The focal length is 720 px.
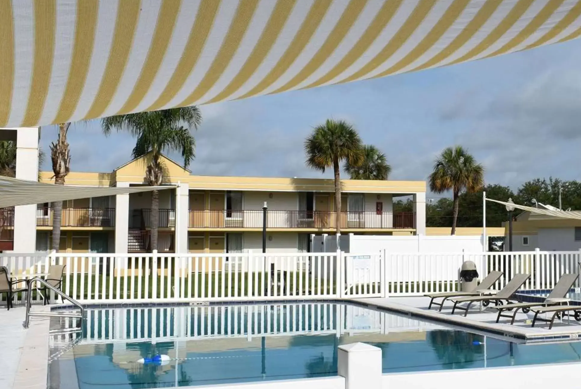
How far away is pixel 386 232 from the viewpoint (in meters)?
39.6

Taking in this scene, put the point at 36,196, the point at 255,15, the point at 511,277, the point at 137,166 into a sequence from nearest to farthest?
1. the point at 255,15
2. the point at 36,196
3. the point at 511,277
4. the point at 137,166

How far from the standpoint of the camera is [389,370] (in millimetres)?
8765

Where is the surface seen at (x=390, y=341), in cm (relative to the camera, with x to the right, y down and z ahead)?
(155, 226, 1112)

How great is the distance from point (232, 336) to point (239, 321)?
1975 millimetres

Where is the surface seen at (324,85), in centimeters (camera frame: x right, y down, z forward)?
(22, -71, 468)

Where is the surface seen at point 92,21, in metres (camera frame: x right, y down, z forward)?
(-0.91, -0.79, 3.34)

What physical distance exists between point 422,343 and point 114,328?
537 cm

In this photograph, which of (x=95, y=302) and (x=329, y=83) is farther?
(x=95, y=302)

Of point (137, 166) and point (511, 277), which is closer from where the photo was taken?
point (511, 277)

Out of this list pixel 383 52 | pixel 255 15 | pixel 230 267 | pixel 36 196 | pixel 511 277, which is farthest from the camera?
pixel 511 277

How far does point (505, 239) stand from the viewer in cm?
4051

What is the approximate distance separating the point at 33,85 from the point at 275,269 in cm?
1403

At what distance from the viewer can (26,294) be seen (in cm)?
1458

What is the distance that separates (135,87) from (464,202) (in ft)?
222

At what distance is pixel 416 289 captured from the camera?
1865cm

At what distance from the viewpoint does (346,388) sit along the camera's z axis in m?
1.93

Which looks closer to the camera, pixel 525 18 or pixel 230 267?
pixel 525 18

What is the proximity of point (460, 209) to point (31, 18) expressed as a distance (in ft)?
226

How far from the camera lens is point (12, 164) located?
39909 mm

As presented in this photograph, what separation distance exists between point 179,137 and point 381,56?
1109 inches

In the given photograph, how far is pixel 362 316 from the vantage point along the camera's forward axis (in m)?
14.8

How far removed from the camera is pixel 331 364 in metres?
9.20
